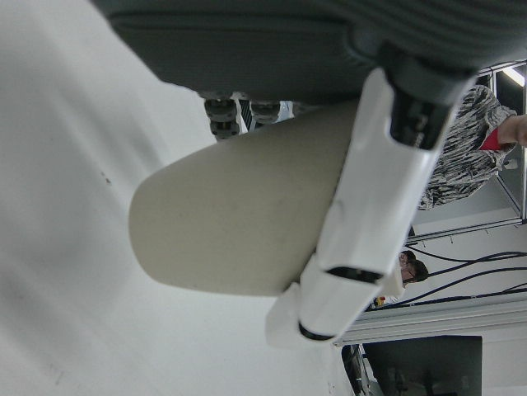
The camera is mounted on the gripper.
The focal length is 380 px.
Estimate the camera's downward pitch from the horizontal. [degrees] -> 17
